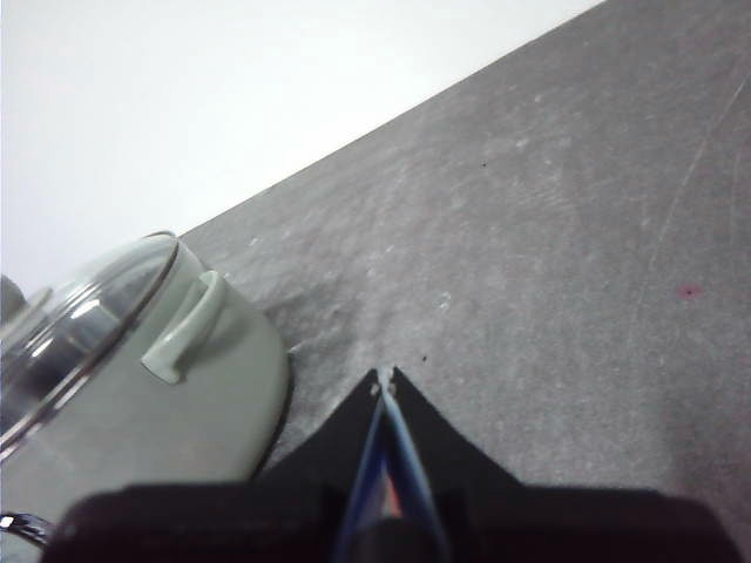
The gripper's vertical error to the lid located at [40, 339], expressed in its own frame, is 106 mm down.
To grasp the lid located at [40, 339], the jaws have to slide left.
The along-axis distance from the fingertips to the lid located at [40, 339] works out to 226 mm.
